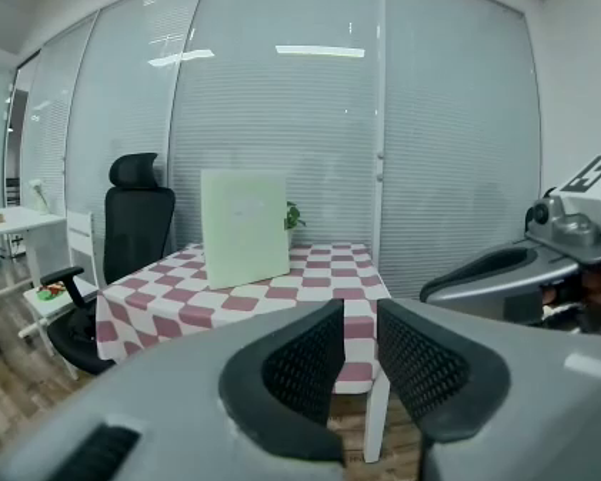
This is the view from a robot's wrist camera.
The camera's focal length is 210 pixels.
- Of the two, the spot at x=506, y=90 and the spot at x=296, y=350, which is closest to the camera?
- the spot at x=296, y=350
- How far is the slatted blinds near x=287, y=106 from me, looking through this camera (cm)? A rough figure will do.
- 92 cm
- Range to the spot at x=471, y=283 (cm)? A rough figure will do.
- 11 cm
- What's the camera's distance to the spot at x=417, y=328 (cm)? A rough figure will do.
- 7 cm
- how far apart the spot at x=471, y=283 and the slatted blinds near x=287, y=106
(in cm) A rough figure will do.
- 107 cm
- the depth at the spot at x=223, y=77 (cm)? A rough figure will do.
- 93 cm
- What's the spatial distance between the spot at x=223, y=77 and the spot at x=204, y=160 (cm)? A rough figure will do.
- 44 cm
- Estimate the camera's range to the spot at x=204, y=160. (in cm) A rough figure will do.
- 106 cm
